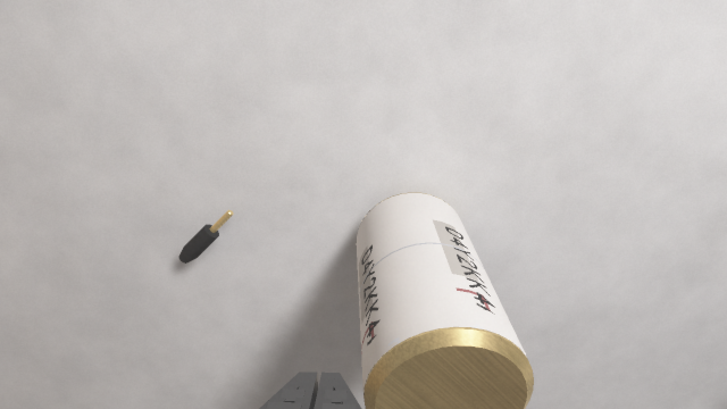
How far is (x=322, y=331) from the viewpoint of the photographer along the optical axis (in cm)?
31.0

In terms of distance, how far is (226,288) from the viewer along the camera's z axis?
0.29 m

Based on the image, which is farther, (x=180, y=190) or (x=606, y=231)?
(x=606, y=231)

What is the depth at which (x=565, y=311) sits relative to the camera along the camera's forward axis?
1.021 ft

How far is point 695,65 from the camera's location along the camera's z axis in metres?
0.24

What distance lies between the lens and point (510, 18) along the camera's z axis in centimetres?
22.4

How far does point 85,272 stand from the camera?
281 millimetres

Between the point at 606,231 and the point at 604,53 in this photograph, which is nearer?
the point at 604,53

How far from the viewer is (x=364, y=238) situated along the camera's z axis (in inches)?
9.79

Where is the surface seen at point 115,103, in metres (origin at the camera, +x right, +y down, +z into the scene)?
(-0.130, -0.053, 0.235)

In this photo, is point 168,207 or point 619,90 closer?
point 619,90

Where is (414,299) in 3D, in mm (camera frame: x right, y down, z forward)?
(20, 37, 177)

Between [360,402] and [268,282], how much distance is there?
0.13 metres

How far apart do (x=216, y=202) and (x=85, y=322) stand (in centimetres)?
13.2

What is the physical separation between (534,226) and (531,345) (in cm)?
10.0

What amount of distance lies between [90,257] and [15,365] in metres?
0.12

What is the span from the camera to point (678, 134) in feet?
0.84
